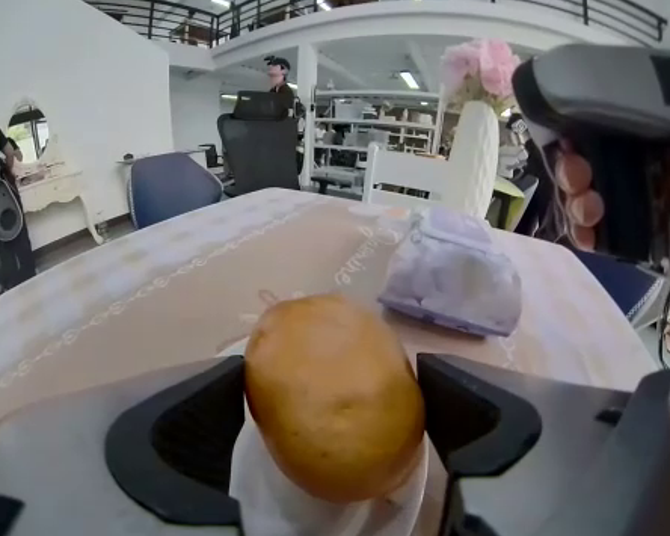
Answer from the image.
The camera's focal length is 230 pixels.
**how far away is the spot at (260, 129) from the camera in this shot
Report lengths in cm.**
around 108.3 cm

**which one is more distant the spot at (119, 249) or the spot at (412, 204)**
the spot at (412, 204)

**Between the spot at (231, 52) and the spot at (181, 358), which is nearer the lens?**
the spot at (181, 358)

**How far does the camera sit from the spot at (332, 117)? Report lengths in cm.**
around 297.7 cm

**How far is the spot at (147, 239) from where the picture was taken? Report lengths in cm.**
around 25.7 cm

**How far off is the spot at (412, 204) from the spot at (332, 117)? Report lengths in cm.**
around 311.5 cm

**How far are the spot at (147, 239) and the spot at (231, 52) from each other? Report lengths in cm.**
around 475.7 cm

